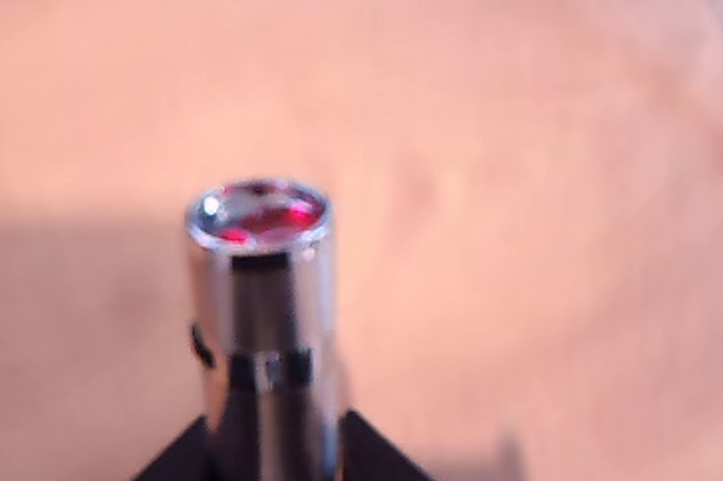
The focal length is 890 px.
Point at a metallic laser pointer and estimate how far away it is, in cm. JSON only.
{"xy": [261, 354], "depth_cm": 10.1}
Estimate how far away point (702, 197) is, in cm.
22.5
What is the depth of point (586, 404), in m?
0.21
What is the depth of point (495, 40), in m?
0.22
